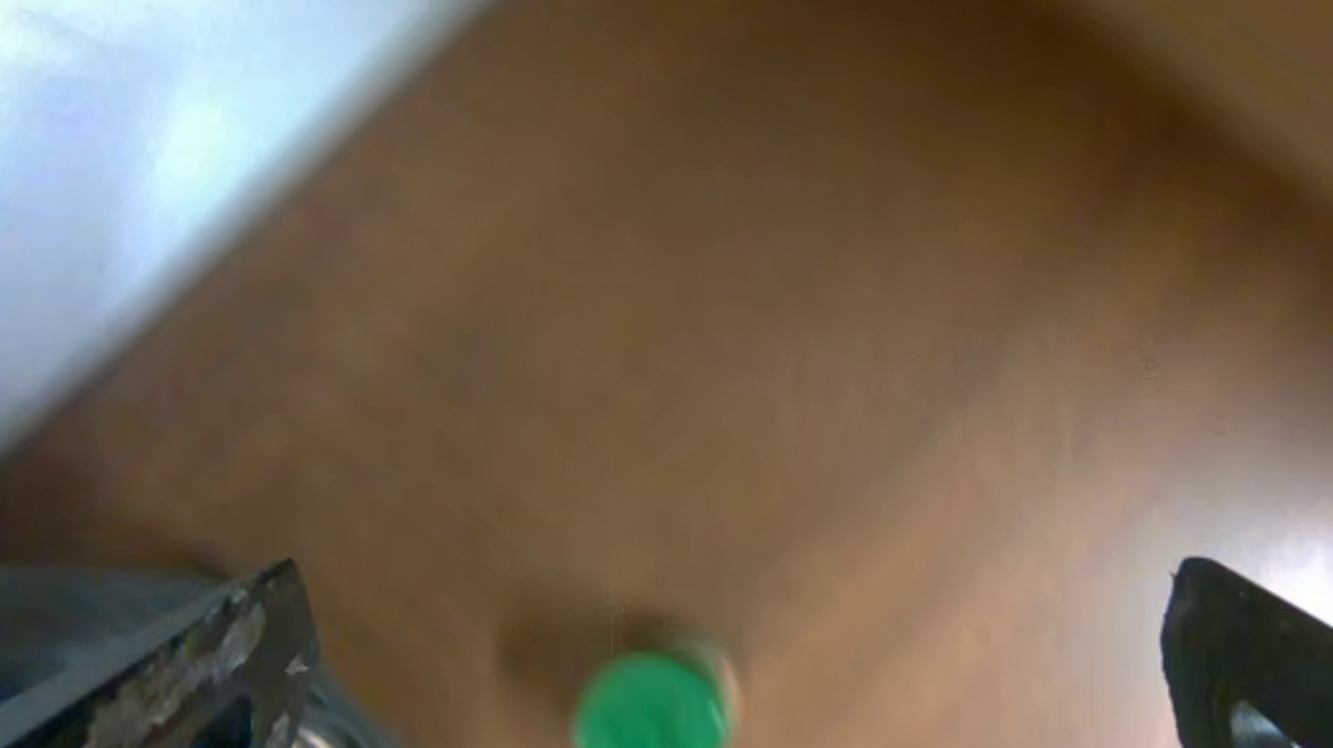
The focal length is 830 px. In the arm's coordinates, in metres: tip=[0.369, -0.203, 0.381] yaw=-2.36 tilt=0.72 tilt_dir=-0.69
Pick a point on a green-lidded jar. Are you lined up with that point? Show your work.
Green-lidded jar: at (660, 698)
Where the gripper would land if lowered straight down: (811, 558)
Gap right in the image ≈ -0.069 m
Gap up in the image ≈ -0.061 m
Image right, in the arm's axes = (cos(yaw), sin(yaw)) = (cos(-2.36), sin(-2.36)) = (-0.710, -0.704)
Image up, in the arm's axes = (-sin(yaw), cos(yaw)) = (0.704, -0.710)
Move = gap right × image right + gap up × image up = -0.069 × (-0.710, -0.704) + (-0.061) × (0.704, -0.710) = (0.006, 0.092) m
Target = tip + move = (0.369, -0.203) + (0.006, 0.092) = (0.375, -0.111) m
Length of the move = √(0.006² + 0.092²) = 0.092 m
Lined up (within 0.02 m)? 0.092 ≥ 0.02, so no
